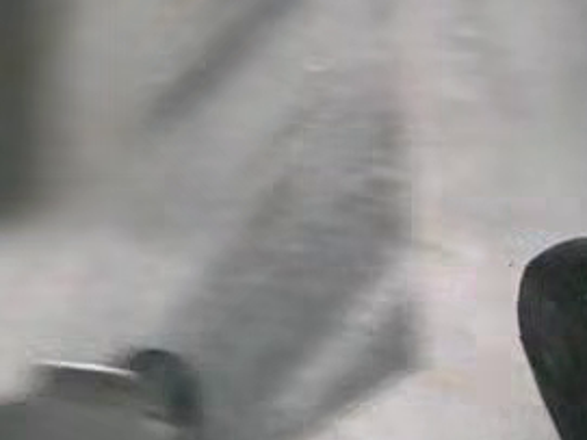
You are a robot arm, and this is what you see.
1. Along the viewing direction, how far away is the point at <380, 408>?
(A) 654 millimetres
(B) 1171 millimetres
(A) 654 millimetres
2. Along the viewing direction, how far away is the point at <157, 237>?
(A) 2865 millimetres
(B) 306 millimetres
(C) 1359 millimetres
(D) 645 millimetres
(D) 645 millimetres
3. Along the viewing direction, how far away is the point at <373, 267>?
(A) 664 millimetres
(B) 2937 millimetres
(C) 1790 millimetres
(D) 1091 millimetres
(A) 664 millimetres
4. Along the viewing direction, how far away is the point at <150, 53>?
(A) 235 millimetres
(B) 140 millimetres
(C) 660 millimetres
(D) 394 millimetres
(C) 660 millimetres
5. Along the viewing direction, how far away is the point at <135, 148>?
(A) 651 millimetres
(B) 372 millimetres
(A) 651 millimetres
